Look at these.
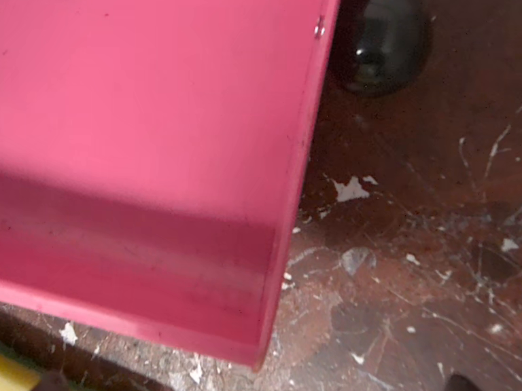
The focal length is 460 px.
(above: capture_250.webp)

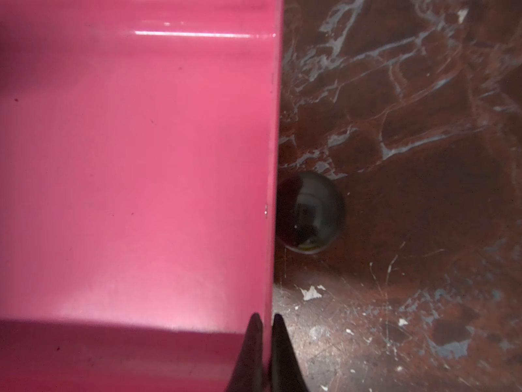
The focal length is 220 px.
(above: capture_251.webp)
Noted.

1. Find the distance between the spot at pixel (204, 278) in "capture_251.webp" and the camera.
Approximately 0.126 meters.
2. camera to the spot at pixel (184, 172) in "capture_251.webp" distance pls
About 0.131 meters.
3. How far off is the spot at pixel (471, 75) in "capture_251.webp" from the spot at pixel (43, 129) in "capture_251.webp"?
About 0.246 meters.
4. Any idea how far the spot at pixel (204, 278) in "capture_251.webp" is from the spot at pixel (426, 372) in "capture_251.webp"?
Roughly 0.133 meters in a straight line.
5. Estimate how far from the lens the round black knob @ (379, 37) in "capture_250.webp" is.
It's roughly 0.113 meters from the lens.
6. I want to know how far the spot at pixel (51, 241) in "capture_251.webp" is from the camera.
I'd say 0.132 meters.
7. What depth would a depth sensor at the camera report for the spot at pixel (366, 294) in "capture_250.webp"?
0.168 meters or so.
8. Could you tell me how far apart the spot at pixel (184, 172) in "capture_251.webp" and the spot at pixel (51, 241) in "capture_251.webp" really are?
My estimate is 0.087 meters.
